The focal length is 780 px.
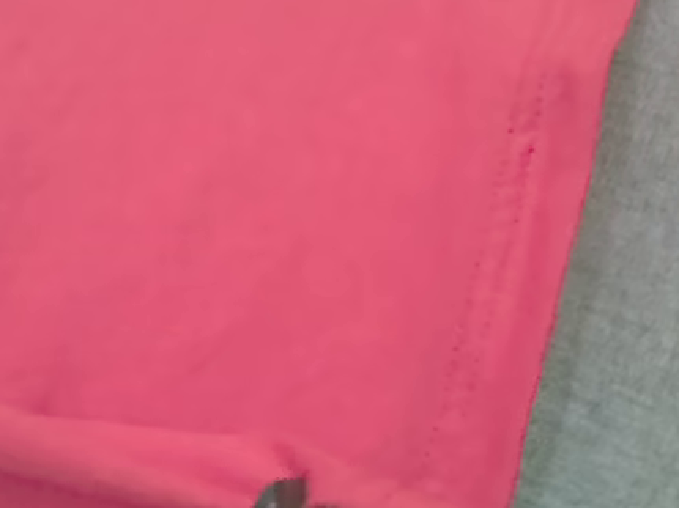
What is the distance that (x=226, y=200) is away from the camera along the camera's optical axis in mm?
162

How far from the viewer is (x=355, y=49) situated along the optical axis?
183 mm

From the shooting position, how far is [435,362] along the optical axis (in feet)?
0.457

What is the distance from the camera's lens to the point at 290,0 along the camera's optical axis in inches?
7.58

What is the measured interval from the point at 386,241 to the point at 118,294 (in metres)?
0.052

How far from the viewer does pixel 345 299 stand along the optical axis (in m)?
0.148

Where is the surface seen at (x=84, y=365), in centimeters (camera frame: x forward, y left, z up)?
(14.2, 4.8, -2.0)

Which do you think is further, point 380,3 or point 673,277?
point 380,3

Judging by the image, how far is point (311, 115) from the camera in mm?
173

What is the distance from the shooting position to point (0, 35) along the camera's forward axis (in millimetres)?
188

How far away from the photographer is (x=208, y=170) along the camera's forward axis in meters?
0.166

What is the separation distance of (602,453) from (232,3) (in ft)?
0.421

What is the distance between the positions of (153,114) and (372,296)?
0.065 metres

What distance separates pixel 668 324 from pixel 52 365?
0.115 meters

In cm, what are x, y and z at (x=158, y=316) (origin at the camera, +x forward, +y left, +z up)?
(14.8, 3.4, -1.2)

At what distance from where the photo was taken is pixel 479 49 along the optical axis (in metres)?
0.178

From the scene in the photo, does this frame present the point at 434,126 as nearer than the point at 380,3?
Yes

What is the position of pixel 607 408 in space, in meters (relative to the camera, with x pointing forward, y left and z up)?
(0.139, -0.048, -0.027)

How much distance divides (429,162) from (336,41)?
0.039 m

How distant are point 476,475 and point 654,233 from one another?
6.4 centimetres
